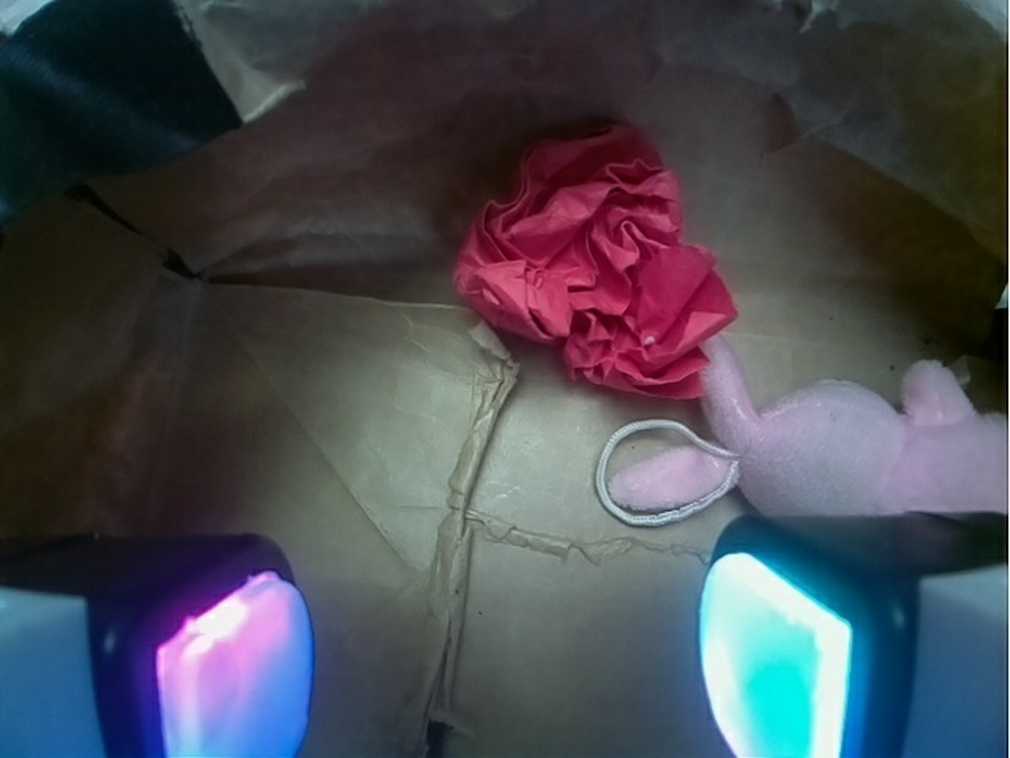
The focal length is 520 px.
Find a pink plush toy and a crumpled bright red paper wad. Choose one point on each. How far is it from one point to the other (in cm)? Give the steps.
Pink plush toy: pixel (835, 450), depth ≈ 10.6 cm
Crumpled bright red paper wad: pixel (595, 261), depth ≈ 11.9 cm
Difference in the image plane ≈ 6.4 cm
Depth difference = 11.9 - 10.6 = 1.3 cm
Straight-line distance = √(difference in the image plane² + depth difference²) = √(6.4² + 1.3²) = 6.5 cm
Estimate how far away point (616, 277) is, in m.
0.12
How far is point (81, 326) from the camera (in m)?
0.11
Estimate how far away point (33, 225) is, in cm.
8.9
